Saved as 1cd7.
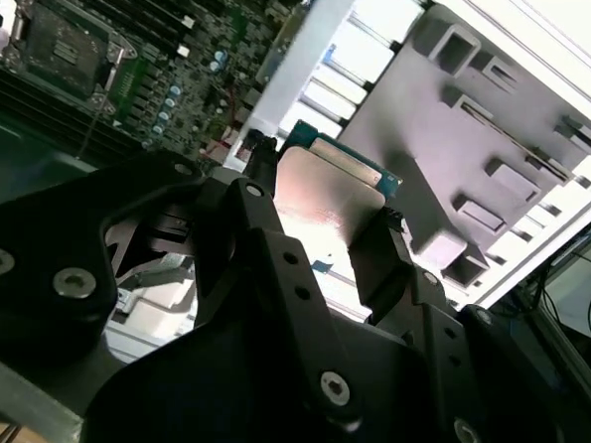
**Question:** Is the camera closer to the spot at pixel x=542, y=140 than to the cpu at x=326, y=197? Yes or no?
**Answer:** no

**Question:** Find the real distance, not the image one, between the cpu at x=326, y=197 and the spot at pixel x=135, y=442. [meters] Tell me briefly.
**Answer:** Around 0.106 m, point to point.

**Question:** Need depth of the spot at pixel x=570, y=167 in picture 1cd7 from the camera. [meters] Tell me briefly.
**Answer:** Somewhere near 0.392 m.

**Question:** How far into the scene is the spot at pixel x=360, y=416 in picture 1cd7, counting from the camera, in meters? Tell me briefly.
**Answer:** 0.060 m from the camera.

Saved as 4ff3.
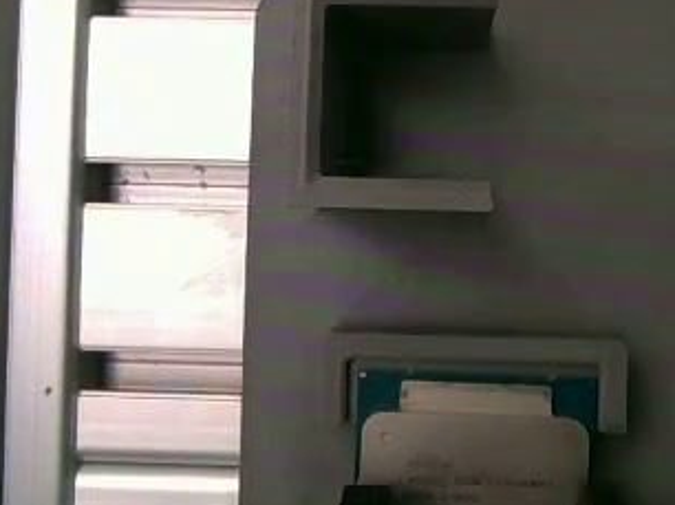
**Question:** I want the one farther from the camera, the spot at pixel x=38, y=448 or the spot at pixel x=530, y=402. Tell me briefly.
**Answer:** The spot at pixel x=38, y=448 is farther.

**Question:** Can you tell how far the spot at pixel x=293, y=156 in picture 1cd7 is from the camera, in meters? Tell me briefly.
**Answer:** Its depth is about 0.137 m.

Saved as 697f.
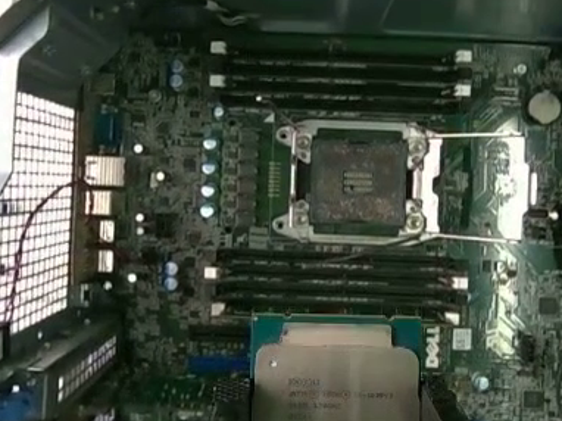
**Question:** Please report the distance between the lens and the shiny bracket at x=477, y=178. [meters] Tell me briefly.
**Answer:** Looks like 0.359 m.

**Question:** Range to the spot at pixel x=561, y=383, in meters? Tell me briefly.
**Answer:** It's roughly 0.363 m from the lens.

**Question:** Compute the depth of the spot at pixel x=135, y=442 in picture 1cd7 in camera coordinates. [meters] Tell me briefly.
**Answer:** I'd estimate 0.050 m.

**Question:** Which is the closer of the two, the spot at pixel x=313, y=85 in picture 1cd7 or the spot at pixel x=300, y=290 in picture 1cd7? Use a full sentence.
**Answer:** The closer one is the spot at pixel x=300, y=290 in picture 1cd7.

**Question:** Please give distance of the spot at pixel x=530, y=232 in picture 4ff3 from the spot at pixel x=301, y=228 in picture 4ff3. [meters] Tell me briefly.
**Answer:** It's about 0.047 m.

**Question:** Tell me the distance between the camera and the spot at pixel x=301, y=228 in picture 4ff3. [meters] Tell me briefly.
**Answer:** It's 0.181 m away.

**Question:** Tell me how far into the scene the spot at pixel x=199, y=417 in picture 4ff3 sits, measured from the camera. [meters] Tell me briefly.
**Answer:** That's 0.193 m.

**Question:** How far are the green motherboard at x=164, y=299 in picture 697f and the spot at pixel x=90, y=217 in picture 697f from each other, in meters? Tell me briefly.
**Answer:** Close to 0.068 m.

